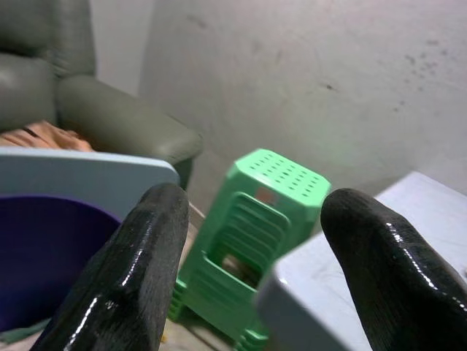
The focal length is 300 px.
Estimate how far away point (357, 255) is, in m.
0.08
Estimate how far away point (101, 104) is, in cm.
95.7
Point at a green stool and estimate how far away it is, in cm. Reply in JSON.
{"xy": [266, 206], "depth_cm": 79.4}
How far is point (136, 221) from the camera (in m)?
0.07
